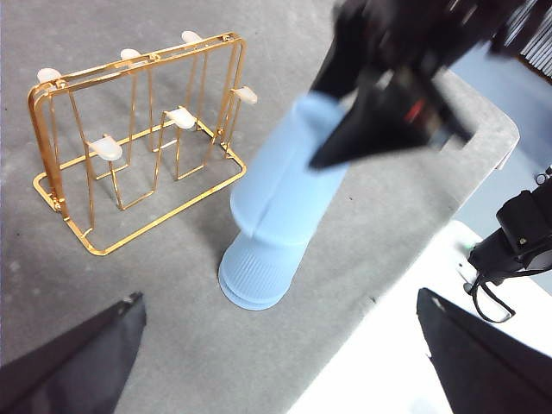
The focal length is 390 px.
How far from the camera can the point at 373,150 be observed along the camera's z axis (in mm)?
247

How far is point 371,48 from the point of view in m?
0.271

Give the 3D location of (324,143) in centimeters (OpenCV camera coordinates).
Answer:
(2.9, -4.3, 26.5)

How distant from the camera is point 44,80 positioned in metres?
0.351

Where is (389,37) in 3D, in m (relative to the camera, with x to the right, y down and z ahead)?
(0.067, -0.107, 0.247)

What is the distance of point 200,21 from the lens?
0.740 m

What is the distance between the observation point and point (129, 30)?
66.4 centimetres

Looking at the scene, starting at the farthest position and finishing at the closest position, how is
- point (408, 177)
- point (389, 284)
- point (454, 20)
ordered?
point (408, 177), point (389, 284), point (454, 20)

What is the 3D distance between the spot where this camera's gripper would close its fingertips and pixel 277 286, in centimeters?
30.0

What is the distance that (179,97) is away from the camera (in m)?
0.609

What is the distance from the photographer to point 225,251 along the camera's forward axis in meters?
0.480

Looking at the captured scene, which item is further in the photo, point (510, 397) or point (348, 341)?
point (348, 341)

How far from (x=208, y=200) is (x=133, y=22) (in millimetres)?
385

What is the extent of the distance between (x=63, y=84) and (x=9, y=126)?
0.230 meters

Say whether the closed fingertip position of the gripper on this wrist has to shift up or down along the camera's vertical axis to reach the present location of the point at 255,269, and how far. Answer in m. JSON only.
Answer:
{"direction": "down", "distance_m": 0.032}

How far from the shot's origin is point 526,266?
1.640ft

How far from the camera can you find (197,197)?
51.1cm

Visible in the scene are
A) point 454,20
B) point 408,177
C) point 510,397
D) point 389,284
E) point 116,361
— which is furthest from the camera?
point 408,177

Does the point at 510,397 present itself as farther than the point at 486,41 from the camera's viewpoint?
No

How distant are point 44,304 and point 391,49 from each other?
15.20 inches

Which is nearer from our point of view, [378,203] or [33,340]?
[33,340]

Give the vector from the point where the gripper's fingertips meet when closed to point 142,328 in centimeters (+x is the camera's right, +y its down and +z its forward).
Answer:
(-4.4, 0.7, -0.3)

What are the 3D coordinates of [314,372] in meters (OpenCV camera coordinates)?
(0.035, 0.180, 0.429)

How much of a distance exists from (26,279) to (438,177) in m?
0.621

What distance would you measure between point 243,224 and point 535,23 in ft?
0.806

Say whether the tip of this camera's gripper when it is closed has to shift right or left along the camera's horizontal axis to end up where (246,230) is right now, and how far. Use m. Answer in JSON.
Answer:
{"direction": "left", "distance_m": 0.033}

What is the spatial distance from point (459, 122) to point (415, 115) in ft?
0.080
